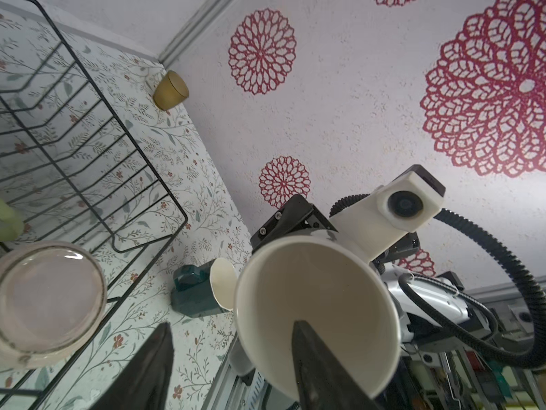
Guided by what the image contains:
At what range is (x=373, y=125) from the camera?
68.7 centimetres

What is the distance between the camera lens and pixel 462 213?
0.71 m

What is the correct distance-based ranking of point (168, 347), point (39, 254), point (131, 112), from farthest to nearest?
point (131, 112) > point (39, 254) > point (168, 347)

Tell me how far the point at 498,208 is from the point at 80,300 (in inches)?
35.06

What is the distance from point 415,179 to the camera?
187mm

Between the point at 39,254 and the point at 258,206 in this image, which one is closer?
the point at 39,254

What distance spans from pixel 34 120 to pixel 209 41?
573 millimetres

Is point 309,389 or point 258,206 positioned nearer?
point 309,389

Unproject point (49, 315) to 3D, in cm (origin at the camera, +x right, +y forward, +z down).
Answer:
(-16.1, 14.2, 7.5)

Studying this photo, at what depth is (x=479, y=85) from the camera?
626 millimetres

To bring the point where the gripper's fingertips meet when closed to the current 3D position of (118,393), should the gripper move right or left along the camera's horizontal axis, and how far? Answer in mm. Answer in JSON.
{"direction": "left", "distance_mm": 24}

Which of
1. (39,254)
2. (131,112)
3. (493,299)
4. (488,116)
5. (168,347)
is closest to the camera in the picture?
(168,347)

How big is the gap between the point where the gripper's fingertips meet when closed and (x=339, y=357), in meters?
0.08

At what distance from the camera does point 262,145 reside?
0.76 metres

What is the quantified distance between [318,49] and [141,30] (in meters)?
0.49

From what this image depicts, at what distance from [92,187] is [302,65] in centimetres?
61.4

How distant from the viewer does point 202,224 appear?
0.56m

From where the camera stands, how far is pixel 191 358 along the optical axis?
1.309 feet

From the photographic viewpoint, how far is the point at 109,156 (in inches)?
15.46

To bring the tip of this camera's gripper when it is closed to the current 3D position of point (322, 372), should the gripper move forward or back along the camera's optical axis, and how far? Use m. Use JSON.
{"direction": "back", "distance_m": 0.024}

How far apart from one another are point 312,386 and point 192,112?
2.771 feet

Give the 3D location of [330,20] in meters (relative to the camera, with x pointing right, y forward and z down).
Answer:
(0.147, 0.635, -0.455)

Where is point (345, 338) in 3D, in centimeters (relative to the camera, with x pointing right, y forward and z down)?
(4.0, 14.2, 7.2)

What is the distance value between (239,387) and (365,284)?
48.5 cm

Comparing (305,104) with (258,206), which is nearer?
(305,104)

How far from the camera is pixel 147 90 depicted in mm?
568

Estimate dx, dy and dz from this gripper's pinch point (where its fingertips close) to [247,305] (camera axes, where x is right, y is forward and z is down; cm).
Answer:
(0.1, 4.3, 0.5)
